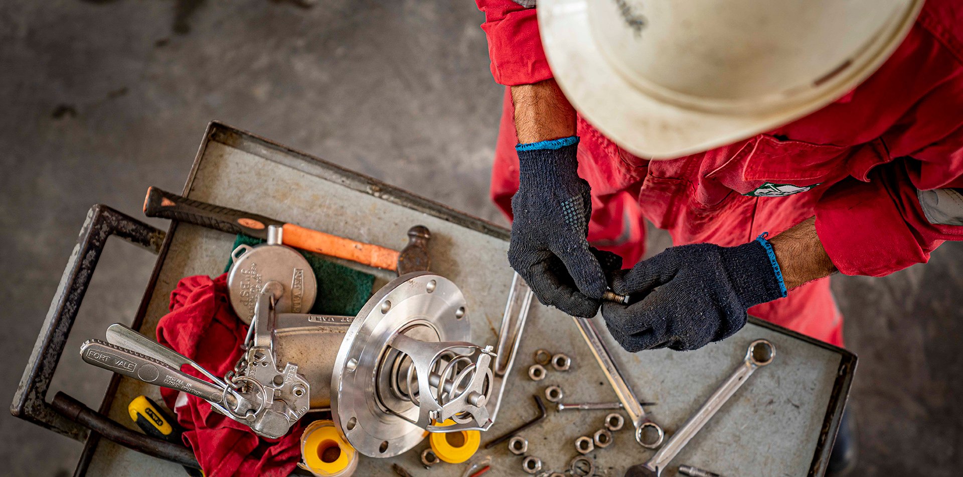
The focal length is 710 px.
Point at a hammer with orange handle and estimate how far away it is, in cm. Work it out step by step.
Position in the image: (292, 233)
Edges: (144, 202), (427, 260)
Size in the image = √((427 − 144)² + (260 − 202)²) = 289 px
Actual size ≈ 33.0 cm
Distance = focal length × actual size / size in the image = 710 × 33.0 / 289 = 81.1 cm
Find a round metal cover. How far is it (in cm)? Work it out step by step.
Position in the image: (377, 360)
Edges: (354, 447), (428, 272)
Size in the image = √((428 − 354)² + (447 − 272)²) = 190 px
Actual size ≈ 17.9 cm
Distance = focal length × actual size / size in the image = 710 × 17.9 / 190 = 66.9 cm
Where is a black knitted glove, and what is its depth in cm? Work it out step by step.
Position in the image: (692, 294)
Edges: (606, 323), (777, 267)
Size in the image = √((777 − 606)² + (323 − 267)²) = 180 px
Actual size ≈ 17.0 cm
Distance = focal length × actual size / size in the image = 710 × 17.0 / 180 = 67.1 cm
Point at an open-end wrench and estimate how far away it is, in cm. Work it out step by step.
Position in the image: (620, 385)
Edges: (574, 316), (657, 447)
Size in the image = √((657 − 574)² + (447 − 316)²) = 155 px
Actual size ≈ 17.5 cm
Distance = focal length × actual size / size in the image = 710 × 17.5 / 155 = 80.2 cm
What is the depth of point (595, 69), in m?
0.543
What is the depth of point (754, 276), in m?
0.670
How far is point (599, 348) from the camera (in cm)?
81.2
